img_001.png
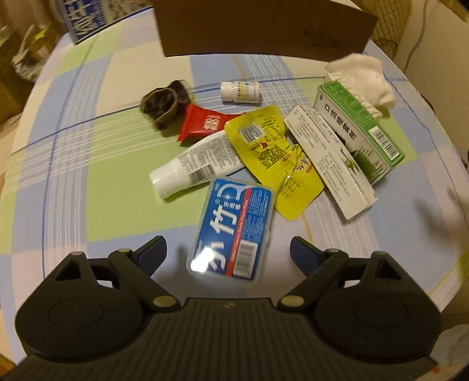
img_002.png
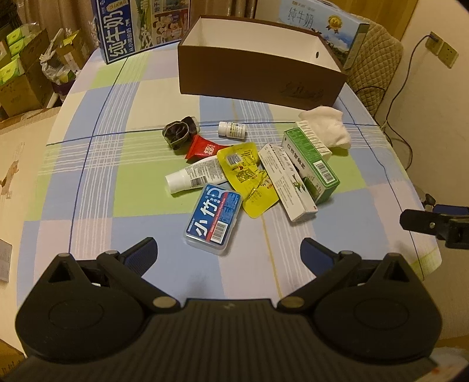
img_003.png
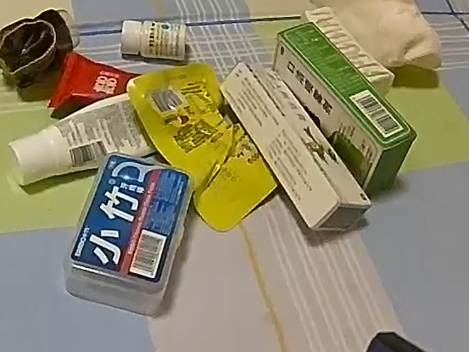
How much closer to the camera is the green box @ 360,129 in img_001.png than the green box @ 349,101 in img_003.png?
20.6cm
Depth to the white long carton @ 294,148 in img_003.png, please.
38.6cm
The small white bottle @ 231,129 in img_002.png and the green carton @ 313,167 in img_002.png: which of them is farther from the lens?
the small white bottle
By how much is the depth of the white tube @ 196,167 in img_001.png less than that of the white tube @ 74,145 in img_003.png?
18.5cm
